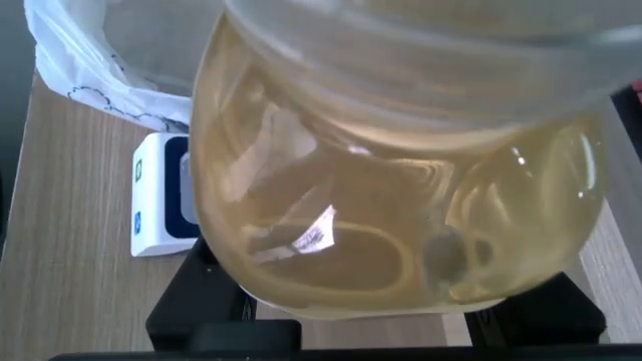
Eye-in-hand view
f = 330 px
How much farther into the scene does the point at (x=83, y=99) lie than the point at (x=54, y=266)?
0.04 metres farther.
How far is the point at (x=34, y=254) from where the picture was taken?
Maybe 0.24 metres.
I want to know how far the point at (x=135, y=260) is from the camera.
Roughly 0.28 metres.
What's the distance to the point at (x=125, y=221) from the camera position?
The point at (x=125, y=221) sits about 0.29 metres away.
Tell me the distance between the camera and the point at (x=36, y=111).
About 0.27 metres.
